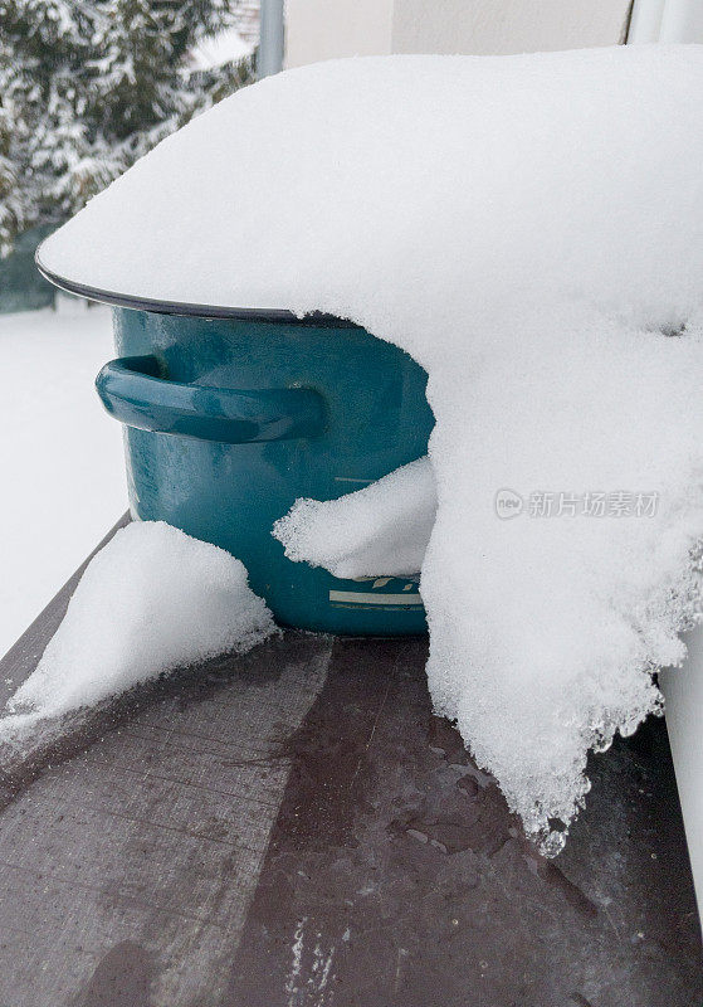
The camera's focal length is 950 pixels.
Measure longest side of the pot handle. 4.4 inches
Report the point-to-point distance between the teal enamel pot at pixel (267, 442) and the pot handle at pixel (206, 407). 1.5 inches
